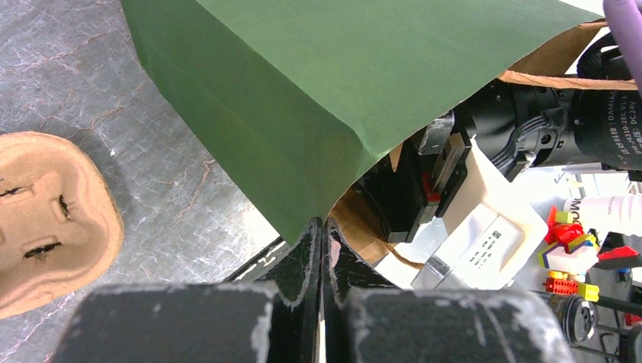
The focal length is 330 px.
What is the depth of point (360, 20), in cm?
14.3
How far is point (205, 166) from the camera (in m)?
0.33
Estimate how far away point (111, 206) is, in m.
0.22
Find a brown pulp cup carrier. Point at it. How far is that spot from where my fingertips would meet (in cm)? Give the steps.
Where the fingertips would meet: pixel (321, 223), depth ≈ 14.9 cm
Brown pulp cup carrier: pixel (60, 222), depth ≈ 24.0 cm
Ahead = object depth - fingertip depth = 24.0 - 14.9 = 9.1 cm
Right of the fingertips ≈ -19.5 cm
Down from the fingertips ≈ 1.1 cm
Total distance = √(ahead² + right² + down²) = √(9.1² + (-19.5)² + 1.1²) = 21.5 cm
